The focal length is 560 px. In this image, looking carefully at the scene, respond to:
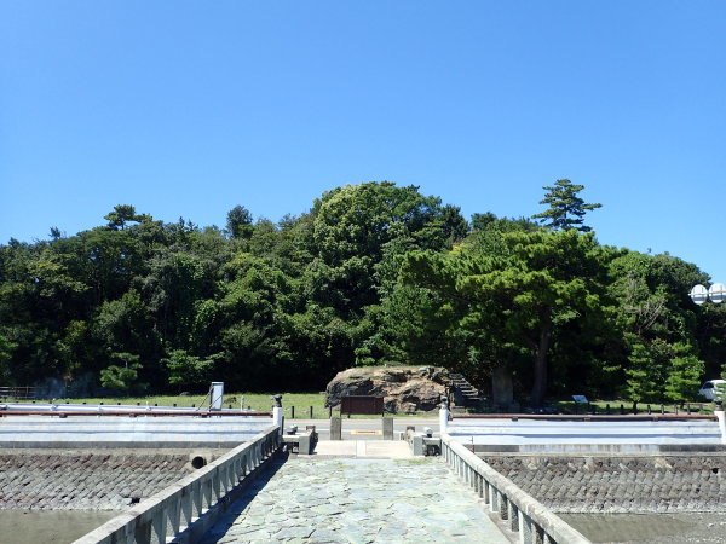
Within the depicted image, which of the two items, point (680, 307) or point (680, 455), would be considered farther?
point (680, 307)

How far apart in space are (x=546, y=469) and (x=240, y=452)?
9023 mm

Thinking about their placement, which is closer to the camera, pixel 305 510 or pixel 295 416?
pixel 305 510

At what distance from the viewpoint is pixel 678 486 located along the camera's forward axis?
15.7 metres

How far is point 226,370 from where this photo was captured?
4222 cm

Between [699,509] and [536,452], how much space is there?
481 cm

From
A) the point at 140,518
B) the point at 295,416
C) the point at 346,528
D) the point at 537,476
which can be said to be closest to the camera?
the point at 140,518

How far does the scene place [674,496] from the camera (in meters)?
15.6

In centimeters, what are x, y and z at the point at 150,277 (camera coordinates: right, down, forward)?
(-1648, 42, 4353)

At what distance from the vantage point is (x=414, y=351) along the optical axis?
3278 centimetres

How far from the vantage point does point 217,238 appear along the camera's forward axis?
58.0 meters

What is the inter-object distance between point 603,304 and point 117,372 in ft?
97.8

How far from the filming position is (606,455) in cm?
1605

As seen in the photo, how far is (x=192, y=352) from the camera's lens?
4216cm

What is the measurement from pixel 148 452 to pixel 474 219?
54.0m

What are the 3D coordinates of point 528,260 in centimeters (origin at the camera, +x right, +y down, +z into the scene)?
(840, -58, 2853)

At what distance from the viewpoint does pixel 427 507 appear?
9.80 m

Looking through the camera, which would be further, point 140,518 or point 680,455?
point 680,455

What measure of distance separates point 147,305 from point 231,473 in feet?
120

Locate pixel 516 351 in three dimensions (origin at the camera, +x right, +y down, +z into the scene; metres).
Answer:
(8.93, 4.62, 32.72)

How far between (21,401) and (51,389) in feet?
30.5

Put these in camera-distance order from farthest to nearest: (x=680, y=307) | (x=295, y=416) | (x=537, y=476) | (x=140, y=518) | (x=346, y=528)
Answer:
(x=680, y=307), (x=295, y=416), (x=537, y=476), (x=346, y=528), (x=140, y=518)

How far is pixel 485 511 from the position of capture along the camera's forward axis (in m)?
9.38
